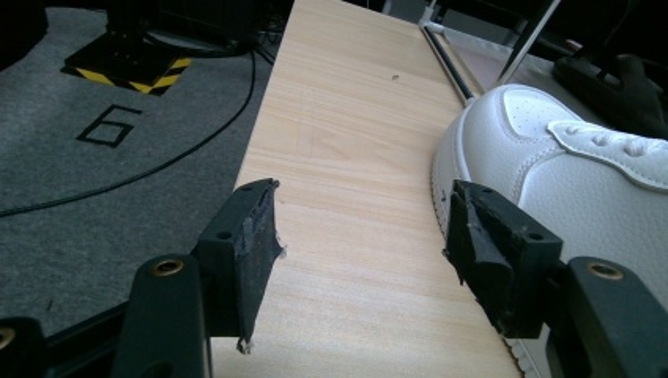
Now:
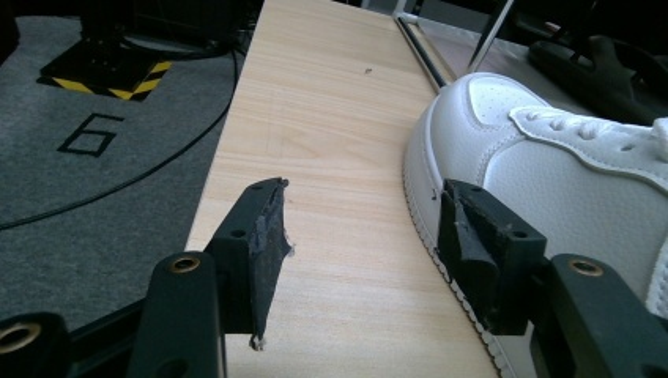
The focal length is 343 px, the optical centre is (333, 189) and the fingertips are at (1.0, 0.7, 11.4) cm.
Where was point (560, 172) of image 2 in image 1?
[604, 188]
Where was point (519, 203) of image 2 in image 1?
[558, 217]
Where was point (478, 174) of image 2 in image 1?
[514, 185]
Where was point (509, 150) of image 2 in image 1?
[548, 163]
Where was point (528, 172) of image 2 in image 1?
[569, 186]
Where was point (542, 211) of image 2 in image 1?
[585, 227]
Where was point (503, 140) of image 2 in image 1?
[541, 153]
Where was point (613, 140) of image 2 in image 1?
[664, 159]
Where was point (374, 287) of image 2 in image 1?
[401, 292]
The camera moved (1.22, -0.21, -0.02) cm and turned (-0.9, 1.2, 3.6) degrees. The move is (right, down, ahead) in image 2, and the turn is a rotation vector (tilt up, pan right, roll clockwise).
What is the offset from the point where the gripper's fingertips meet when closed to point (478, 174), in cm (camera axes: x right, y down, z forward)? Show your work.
In image 1: (514, 185)
Lens distortion: small
Without the rotation = (514, 185) rotated by (0.9, -1.2, -3.6) degrees = (504, 169)
Parallax in x = 504 - 478 = 26 px
Pixels from centre = 504 - 333 = 171 px
Depth = (focal length * move right - pixels from centre * move ahead) / parallax = (343 * 1.22 - 171 * (-0.02)) / 26 = (418.46 - (-3.42)) / 26 = 421.88 / 26 = 16.2 cm
Right of the camera = (x - centre x) * depth / focal length = (478 - 333) * 16.2 / 343 = 6.8 cm
Down from the camera = (y - centre y) * depth / focal length = (174 - 189) * 16.2 / 343 = -0.7 cm
From the fingertips = (right, down, depth) - fingertips = (6.8, -0.7, 16.2) - (1.0, 0.7, 11.4) = (5.8, -1.4, 4.8) cm
If I closed now, would that point be between the fingertips? no
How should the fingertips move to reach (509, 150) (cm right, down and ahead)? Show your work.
In image 1: (548, 163)
Lens distortion: small
Without the rotation = (548, 163) rotated by (0.9, -1.2, -3.6) degrees = (536, 145)
Parallax in x = 536 - 509 = 27 px
Pixels from centre = 536 - 333 = 203 px
Depth = (focal length * move right - pixels from centre * move ahead) / parallax = (343 * 1.22 - 203 * (-0.02)) / 27 = (418.46 - (-4.06)) / 27 = 422.52 / 27 = 15.6 cm
Right of the camera = (x - centre x) * depth / focal length = (509 - 333) * 15.6 / 343 = 8.0 cm
Down from the camera = (y - centre y) * depth / focal length = (150 - 189) * 15.6 / 343 = -1.8 cm
From the fingertips = (right, down, depth) - fingertips = (8.0, -1.8, 15.6) - (1.0, 0.7, 11.4) = (7.0, -2.5, 4.2) cm
If I closed now, would that point be between the fingertips? no
